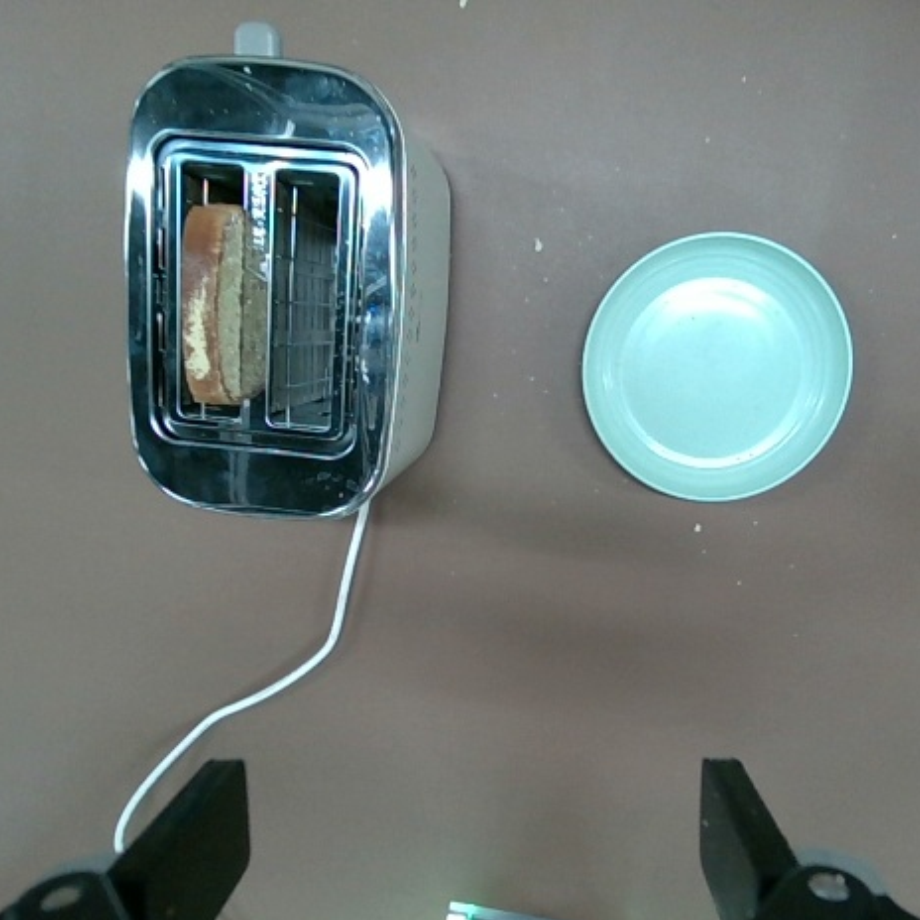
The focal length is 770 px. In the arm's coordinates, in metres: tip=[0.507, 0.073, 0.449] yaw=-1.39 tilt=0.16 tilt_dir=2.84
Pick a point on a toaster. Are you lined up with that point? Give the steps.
Toaster: at (288, 139)
Spot straight below the gripper: (554, 431)
Offset right in the picture ~ -0.130 m
Offset up in the picture ~ 0.186 m
Picture right, in the arm's axes = (cos(yaw), sin(yaw)) = (cos(-1.39), sin(-1.39)) = (0.180, -0.984)
Picture up, in the arm's axes = (-sin(yaw), cos(yaw)) = (0.984, 0.180)
Move = offset right * picture right + offset up * picture up = -0.130 * (0.180, -0.984) + 0.186 * (0.984, 0.180) = (0.160, 0.161) m
Target = tip + move = (0.507, 0.073) + (0.160, 0.161) = (0.667, 0.234) m
Length of the move = sqrt(0.160**2 + 0.161**2) = 0.227 m
Lined up (within 0.02 m)? 0.227 >= 0.02, so no
